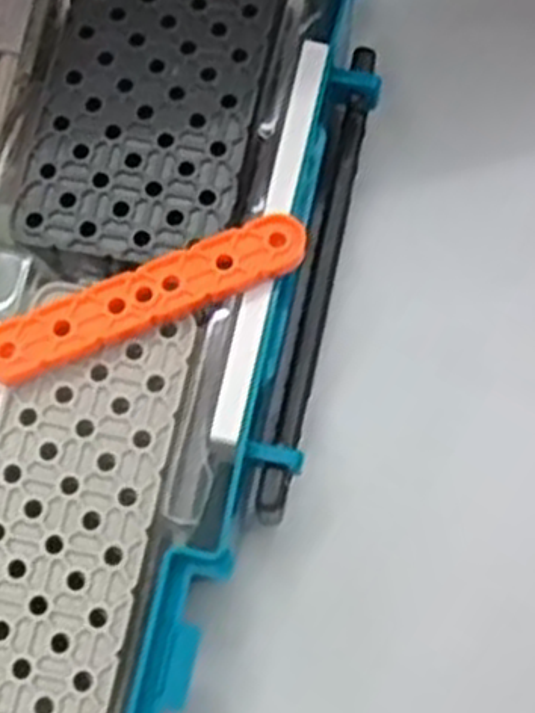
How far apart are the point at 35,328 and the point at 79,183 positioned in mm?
39

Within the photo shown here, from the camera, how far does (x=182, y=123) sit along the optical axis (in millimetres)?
259

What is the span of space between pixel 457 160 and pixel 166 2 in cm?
8.9

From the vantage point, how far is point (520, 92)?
305 mm

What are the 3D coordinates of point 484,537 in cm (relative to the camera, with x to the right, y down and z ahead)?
(5.4, 4.5, 27.2)

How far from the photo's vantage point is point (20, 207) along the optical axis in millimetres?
253

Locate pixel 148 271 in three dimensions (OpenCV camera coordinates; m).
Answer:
(-0.026, -0.019, 0.241)

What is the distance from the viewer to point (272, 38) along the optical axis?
0.265 meters

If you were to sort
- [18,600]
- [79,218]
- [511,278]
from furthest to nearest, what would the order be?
1. [511,278]
2. [79,218]
3. [18,600]

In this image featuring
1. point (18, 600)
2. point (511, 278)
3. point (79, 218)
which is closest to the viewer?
point (18, 600)

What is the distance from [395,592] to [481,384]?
57 millimetres

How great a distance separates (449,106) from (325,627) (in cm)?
14.5

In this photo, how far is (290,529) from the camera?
27.0 cm

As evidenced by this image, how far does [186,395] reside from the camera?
239 mm

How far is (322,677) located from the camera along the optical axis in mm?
262

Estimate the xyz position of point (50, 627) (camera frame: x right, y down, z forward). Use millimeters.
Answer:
(-44, 56, 225)

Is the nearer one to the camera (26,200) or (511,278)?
(26,200)

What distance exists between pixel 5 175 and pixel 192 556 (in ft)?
0.326

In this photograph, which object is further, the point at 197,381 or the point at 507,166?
the point at 507,166

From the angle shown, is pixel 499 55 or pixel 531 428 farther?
pixel 499 55

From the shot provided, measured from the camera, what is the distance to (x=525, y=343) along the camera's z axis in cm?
28.1

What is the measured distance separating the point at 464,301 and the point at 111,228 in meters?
0.095

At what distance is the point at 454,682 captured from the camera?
0.263 m
